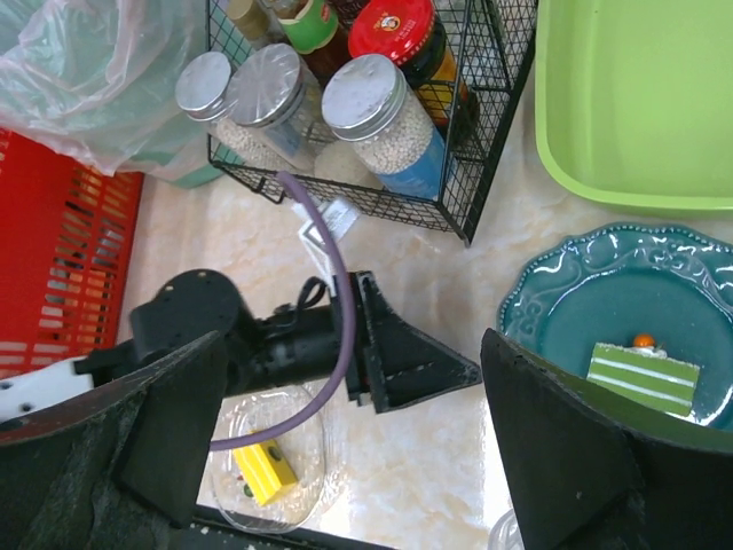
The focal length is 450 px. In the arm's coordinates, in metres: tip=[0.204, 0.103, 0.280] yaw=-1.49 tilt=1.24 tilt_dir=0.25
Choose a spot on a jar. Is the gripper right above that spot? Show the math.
Jar: pixel (372, 109)
Going straight down, the gripper lands at: (502, 396)
Error right in the image ≈ -0.029 m
Error up in the image ≈ 0.161 m
Image right, in the arm's axes = (cos(yaw), sin(yaw)) = (cos(-1.49), sin(-1.49)) = (0.081, -0.997)
Image up, in the arm's axes = (-sin(yaw), cos(yaw)) = (0.997, 0.081)
Move = error right × image right + error up × image up = -0.029 × (0.081, -0.997) + 0.161 × (0.997, 0.081) = (0.158, 0.042) m
Goal = tip + move = (0.204, 0.103) + (0.158, 0.042) = (0.362, 0.145) m
Distance to move = √(0.158² + 0.042²) = 0.163 m
Lined up (within 0.02 m)? 0.163 ≥ 0.02, so no
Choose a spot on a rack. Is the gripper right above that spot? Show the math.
Rack: pixel (489, 31)
Going straight down, the gripper lands at: (502, 396)
Error right in the image ≈ 0.039 m, after correcting for the viewing angle (in raw pixels, the point is left of the landing spot)
Error up in the image ≈ 0.257 m
Image right, in the arm's axes = (cos(yaw), sin(yaw)) = (cos(-1.49), sin(-1.49)) = (0.081, -0.997)
Image up, in the arm's axes = (-sin(yaw), cos(yaw)) = (0.997, 0.081)
Move = error right × image right + error up × image up = 0.039 × (0.081, -0.997) + 0.257 × (0.997, 0.081) = (0.259, -0.018) m
Goal = tip + move = (0.204, 0.103) + (0.259, -0.018) = (0.463, 0.085) m
Distance to move = √(0.259² + (-0.018)²) = 0.260 m
Lined up (within 0.02 m)? 0.260 ≥ 0.02, so no
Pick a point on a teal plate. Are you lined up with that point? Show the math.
Teal plate: pixel (614, 283)
Going straight down, the gripper lands at: (502, 396)
Error right in the image ≈ 0.098 m
Error up in the image ≈ 0.082 m
Image right, in the arm's axes = (cos(yaw), sin(yaw)) = (cos(-1.49), sin(-1.49)) = (0.081, -0.997)
Image up, in the arm's axes = (-sin(yaw), cos(yaw)) = (0.997, 0.081)
Move = error right × image right + error up × image up = 0.098 × (0.081, -0.997) + 0.082 × (0.997, 0.081) = (0.090, -0.091) m
Goal = tip + move = (0.204, 0.103) + (0.090, -0.091) = (0.294, 0.012) m
Distance to move = √(0.090² + (-0.091)²) = 0.128 m
Lined up (within 0.02 m)? 0.128 ≥ 0.02, so no
